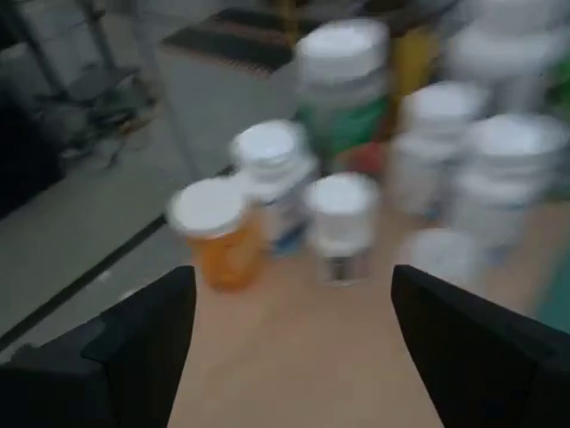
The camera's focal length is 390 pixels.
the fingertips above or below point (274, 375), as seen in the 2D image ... above
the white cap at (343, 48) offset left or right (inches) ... 1.6 to the right
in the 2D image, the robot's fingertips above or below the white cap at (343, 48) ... below
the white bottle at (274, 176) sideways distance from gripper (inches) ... 0.1 to the left
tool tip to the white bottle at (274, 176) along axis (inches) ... 4.9
